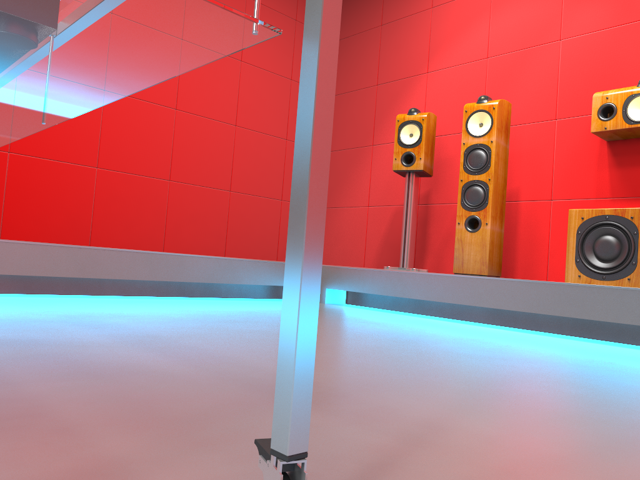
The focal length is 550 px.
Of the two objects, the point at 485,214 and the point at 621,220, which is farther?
the point at 485,214

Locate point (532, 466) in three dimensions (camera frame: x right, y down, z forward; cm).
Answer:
(28, 30, 73)

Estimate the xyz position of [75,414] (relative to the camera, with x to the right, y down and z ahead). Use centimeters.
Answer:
(-36, 25, 81)

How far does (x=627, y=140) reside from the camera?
3.10 metres

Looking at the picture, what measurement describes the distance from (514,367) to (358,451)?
0.97m

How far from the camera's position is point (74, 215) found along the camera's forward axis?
11.2 feet

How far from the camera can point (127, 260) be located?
2.80m

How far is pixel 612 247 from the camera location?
2531 mm

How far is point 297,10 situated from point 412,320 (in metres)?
2.98

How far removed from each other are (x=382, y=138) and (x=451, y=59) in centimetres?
79

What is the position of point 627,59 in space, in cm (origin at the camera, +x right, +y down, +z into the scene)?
(174, -103, 314)

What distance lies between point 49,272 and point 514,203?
8.91 feet

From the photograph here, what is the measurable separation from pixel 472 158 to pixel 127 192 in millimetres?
2188

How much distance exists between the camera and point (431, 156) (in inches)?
143

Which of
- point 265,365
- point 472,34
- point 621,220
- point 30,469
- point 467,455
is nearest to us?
point 30,469

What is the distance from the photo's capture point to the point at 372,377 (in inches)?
49.3

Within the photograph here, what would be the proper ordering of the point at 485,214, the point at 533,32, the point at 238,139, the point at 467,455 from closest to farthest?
1. the point at 467,455
2. the point at 485,214
3. the point at 533,32
4. the point at 238,139

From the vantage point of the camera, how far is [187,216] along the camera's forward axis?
12.9 feet

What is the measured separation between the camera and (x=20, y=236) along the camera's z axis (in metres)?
3.20

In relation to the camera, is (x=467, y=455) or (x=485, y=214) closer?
(x=467, y=455)

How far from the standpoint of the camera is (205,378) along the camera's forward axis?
1116 millimetres

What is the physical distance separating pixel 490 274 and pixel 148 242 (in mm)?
2206

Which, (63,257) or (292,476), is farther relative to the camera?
(63,257)
